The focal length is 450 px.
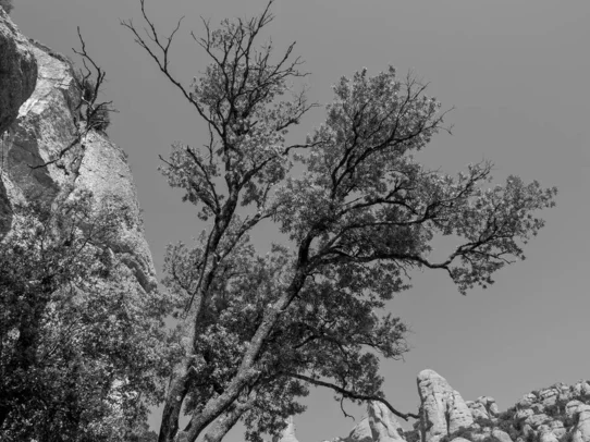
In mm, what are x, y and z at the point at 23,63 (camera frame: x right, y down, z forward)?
(-9360, -5426, 15619)

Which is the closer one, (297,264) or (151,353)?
(151,353)

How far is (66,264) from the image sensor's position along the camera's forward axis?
500 inches

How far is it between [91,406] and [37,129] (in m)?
36.2

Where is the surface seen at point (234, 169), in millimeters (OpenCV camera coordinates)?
(-2638, -2266, 19874)

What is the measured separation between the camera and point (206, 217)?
2191 cm

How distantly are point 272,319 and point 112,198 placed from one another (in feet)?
25.0

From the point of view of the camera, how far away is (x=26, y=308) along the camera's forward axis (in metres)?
11.2

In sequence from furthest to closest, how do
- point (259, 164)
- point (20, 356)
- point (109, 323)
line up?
point (259, 164), point (109, 323), point (20, 356)

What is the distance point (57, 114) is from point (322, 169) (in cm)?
3449

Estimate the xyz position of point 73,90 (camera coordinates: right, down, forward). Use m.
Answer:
(-24.56, -14.44, 50.29)

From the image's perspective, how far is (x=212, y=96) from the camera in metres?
22.1

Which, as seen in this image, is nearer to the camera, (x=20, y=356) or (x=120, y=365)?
(x=20, y=356)

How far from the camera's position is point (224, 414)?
630 inches

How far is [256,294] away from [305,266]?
20.9 ft

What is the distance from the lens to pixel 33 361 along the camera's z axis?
11.5 metres

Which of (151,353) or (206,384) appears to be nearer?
(151,353)

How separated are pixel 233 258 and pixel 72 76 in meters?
38.2

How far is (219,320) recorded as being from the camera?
74.7ft

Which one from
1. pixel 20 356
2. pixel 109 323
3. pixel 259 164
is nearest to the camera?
pixel 20 356

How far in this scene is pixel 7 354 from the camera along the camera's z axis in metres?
11.5

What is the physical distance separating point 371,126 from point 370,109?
2.52 feet

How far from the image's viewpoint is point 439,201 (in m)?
19.2
